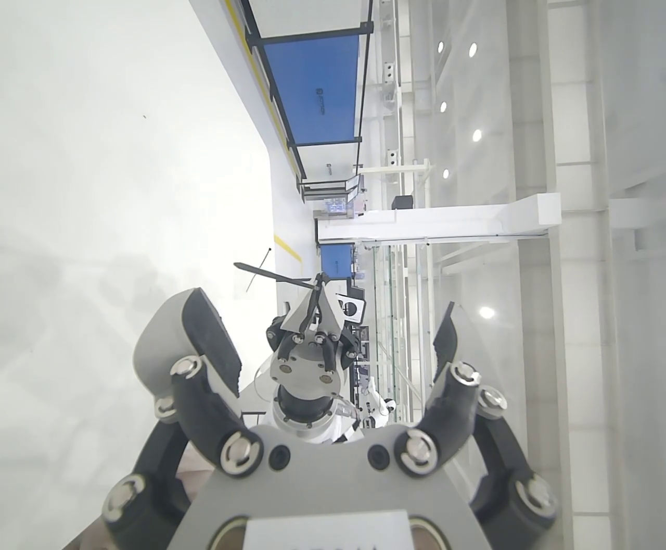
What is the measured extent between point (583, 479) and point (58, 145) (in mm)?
3648

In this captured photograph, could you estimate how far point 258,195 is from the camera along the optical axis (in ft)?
2.050

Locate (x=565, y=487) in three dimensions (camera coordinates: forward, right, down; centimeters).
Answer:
(213.0, 225.2, 195.0)

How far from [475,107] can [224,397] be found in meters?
4.540

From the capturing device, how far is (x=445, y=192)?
391.0cm

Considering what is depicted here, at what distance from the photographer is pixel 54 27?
0.158 metres

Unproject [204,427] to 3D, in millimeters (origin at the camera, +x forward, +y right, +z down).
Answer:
(65, -33, 43)

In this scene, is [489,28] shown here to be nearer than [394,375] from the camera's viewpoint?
Yes

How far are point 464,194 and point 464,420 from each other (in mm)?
4164

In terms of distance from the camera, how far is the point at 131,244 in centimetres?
22.6

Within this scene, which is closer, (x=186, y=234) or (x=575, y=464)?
(x=186, y=234)

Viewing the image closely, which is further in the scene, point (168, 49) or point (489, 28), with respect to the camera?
point (489, 28)

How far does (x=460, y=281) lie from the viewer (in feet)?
12.192

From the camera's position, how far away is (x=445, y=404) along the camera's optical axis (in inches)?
2.77

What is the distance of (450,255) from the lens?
383.6cm

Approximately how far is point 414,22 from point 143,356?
600.6cm

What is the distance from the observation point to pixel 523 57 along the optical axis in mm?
2689
